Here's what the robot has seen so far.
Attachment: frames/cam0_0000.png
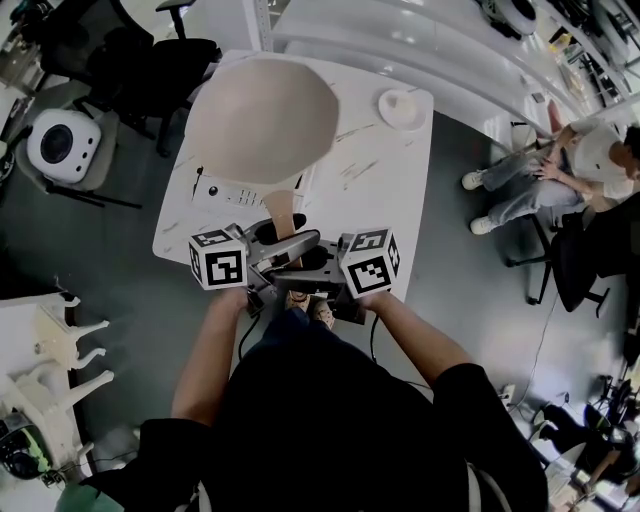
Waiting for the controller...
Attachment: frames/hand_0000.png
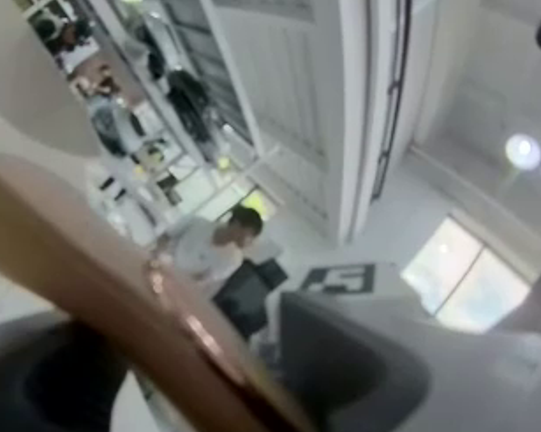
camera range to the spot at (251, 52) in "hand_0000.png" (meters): 2.79
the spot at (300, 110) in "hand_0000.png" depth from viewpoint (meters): 3.02
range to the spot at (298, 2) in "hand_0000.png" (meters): 1.73
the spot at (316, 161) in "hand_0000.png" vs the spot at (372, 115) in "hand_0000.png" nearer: spot at (372, 115) in "hand_0000.png"
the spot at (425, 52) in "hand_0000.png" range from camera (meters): 3.23
